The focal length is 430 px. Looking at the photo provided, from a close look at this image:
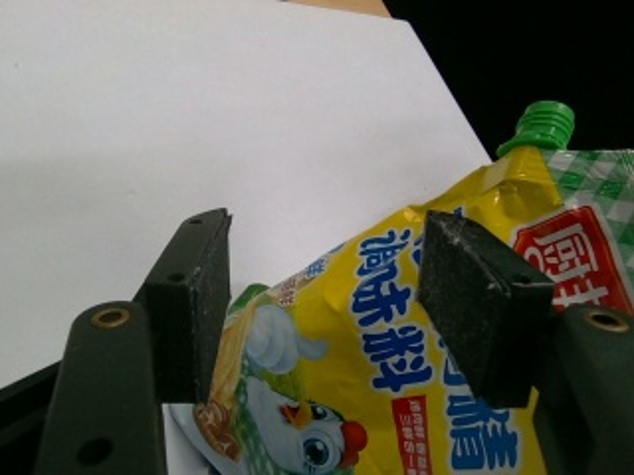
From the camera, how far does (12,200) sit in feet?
0.640

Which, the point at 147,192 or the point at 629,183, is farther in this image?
the point at 147,192

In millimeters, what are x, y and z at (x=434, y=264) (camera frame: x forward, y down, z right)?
(100, 6, 27)

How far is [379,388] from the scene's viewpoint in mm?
149

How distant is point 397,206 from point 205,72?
0.691 feet

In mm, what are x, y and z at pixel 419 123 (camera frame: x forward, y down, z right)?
(512, -133, 118)

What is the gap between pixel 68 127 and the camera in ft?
0.748

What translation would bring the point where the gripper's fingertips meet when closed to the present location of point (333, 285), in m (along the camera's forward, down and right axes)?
(0.055, 0.017, 0.005)

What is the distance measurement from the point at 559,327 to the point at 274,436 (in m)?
0.126

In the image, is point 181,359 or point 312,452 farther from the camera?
point 312,452

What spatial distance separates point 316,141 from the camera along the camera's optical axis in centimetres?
37.2

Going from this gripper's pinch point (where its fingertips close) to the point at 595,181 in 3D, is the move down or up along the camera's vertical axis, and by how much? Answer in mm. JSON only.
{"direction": "up", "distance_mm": 18}

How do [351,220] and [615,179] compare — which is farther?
[351,220]

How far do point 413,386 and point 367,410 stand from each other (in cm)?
1.9

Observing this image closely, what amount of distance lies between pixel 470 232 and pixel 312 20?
1.390 ft

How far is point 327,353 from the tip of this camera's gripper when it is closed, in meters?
0.061

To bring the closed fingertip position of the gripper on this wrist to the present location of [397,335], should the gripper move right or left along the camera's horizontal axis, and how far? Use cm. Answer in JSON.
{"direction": "right", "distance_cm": 2.6}

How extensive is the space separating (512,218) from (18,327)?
20.0 cm

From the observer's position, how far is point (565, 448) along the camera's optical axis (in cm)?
6.5

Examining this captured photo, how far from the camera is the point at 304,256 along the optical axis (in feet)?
1.015

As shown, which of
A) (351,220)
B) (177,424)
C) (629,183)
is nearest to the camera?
(629,183)

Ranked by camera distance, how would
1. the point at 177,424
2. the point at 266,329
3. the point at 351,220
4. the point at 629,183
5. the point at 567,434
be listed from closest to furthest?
the point at 567,434
the point at 629,183
the point at 266,329
the point at 177,424
the point at 351,220

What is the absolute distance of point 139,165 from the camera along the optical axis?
0.817ft

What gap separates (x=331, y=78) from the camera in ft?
1.414

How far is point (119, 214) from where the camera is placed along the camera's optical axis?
0.229 meters

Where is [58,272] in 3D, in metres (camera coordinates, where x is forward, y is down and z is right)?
(0.197, 0.017, -0.124)

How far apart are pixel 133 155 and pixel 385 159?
0.848ft
